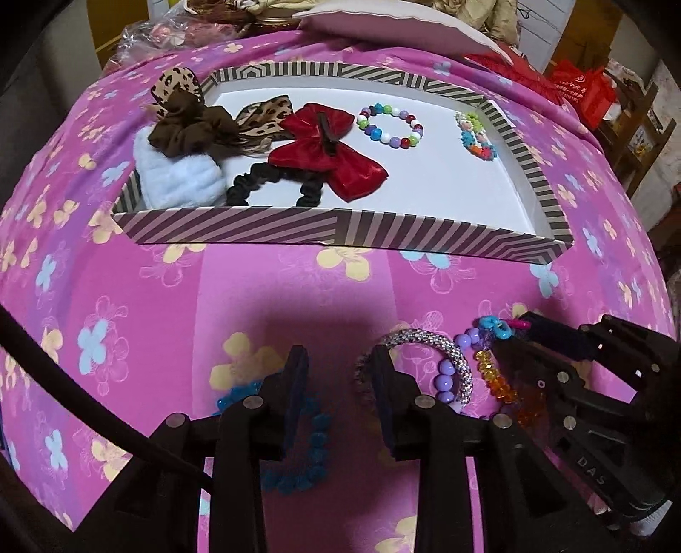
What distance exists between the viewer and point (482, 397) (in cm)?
13.0

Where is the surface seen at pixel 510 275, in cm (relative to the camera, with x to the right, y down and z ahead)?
(12.6, -0.8, 16.6)

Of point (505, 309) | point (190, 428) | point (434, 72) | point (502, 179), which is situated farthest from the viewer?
point (434, 72)

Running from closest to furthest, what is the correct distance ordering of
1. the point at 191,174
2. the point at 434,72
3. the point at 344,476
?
the point at 344,476 < the point at 191,174 < the point at 434,72

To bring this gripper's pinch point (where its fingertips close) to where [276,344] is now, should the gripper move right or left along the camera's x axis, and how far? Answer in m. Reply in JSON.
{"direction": "left", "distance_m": 0.034}

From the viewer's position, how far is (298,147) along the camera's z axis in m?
0.161

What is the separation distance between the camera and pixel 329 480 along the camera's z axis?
107 millimetres

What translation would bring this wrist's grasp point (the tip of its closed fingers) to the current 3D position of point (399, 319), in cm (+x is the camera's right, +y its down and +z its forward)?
(3.3, -1.6, 1.5)

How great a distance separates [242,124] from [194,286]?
0.448 feet

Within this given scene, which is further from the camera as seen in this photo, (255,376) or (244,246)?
(244,246)

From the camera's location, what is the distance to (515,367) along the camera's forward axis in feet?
0.418

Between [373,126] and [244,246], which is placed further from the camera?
[373,126]

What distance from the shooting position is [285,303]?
0.469 feet

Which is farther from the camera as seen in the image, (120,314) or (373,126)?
(373,126)

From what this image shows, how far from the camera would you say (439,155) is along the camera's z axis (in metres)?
0.208

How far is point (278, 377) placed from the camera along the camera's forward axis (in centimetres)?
9.3

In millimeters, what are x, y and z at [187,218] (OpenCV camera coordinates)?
(-85, -37, 124)

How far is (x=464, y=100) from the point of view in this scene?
0.783 ft

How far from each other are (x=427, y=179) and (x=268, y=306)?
0.513 feet

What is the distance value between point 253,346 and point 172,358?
0.168 ft

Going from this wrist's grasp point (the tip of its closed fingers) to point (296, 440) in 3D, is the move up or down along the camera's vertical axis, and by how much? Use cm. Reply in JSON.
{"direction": "down", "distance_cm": 4.3}

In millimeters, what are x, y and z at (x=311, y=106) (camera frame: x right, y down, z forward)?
(-25, -153, 184)

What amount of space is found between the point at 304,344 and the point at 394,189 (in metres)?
0.127

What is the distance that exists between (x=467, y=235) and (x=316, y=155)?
111mm

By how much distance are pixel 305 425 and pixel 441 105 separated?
0.354 metres

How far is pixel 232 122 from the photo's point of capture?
5.80 inches

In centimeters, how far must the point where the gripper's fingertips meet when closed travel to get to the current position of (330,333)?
1.4
